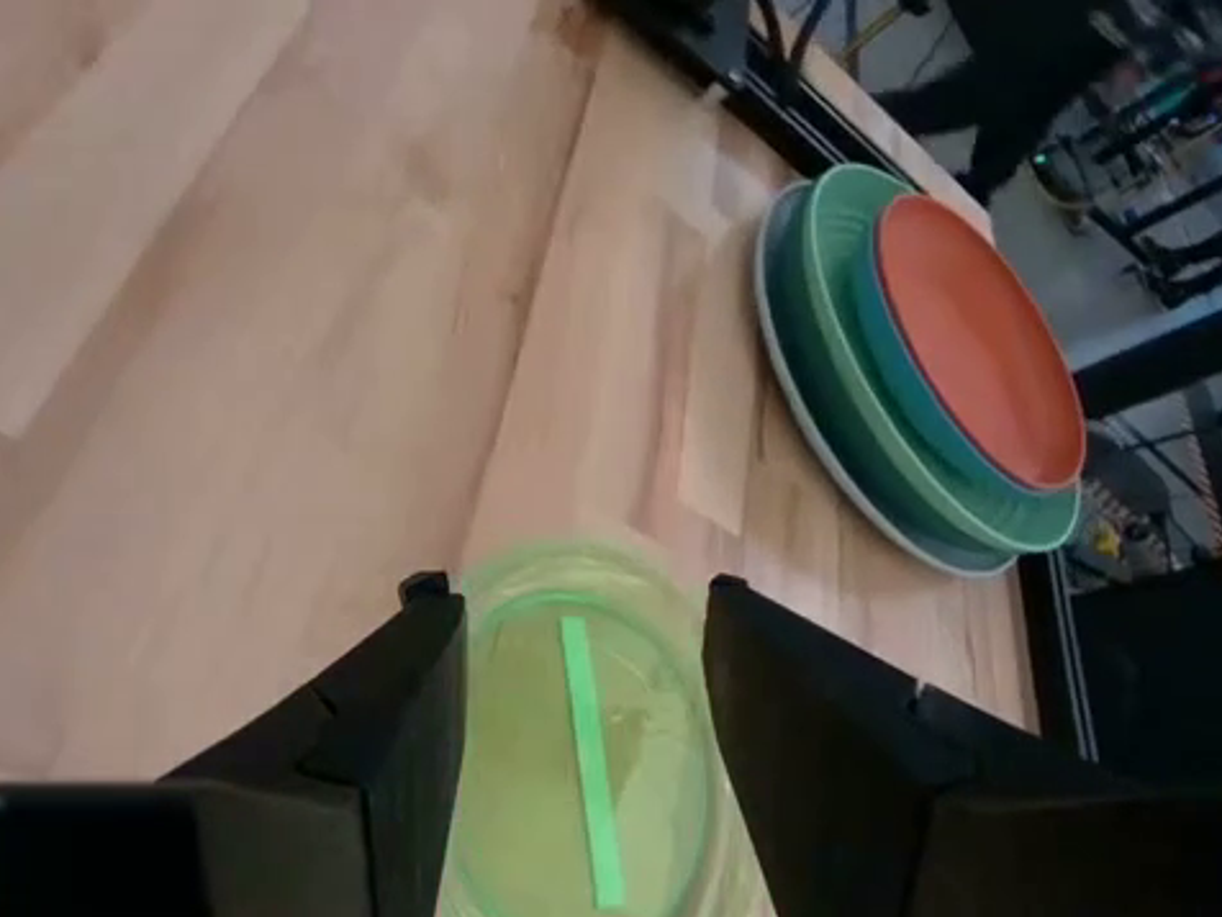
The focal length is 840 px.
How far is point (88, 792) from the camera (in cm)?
3.5
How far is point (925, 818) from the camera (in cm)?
6.2
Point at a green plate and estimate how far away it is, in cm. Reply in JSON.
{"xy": [1017, 522], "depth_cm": 45.0}
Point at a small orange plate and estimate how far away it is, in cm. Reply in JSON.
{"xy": [966, 312], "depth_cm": 51.1}
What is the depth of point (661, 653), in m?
0.331
